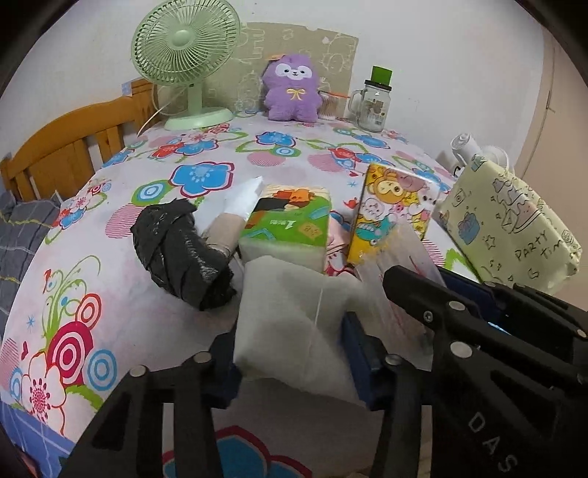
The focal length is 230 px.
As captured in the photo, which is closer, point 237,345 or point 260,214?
point 237,345

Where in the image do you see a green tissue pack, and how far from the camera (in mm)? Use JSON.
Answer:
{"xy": [290, 223], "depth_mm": 138}

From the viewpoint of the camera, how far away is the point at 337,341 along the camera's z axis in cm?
9.9

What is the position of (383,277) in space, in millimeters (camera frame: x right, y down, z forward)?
(44, 10, 107)

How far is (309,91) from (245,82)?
196 millimetres

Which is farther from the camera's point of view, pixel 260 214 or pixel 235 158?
pixel 235 158

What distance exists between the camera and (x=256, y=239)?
0.131 meters

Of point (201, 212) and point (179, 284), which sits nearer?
point (179, 284)

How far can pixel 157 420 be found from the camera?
0.050 metres

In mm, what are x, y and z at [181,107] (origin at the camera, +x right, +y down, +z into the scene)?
(-323, -420, 475)

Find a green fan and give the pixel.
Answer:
(183,59)

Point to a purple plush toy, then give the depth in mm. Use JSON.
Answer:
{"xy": [292, 92], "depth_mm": 415}

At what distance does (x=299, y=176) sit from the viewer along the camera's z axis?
259mm

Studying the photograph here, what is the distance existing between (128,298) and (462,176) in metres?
0.325

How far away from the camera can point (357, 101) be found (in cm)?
48.6

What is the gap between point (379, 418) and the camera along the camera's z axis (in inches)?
3.71

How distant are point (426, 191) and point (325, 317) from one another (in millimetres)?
103

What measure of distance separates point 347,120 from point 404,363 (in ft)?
2.141

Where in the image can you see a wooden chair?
(66, 150)

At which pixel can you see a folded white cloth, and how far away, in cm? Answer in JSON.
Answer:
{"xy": [294, 323], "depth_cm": 9.1}

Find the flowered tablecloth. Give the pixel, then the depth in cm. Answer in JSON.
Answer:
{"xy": [220, 147], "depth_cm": 31.0}

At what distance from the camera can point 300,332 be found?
91 millimetres

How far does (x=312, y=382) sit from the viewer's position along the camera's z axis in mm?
87
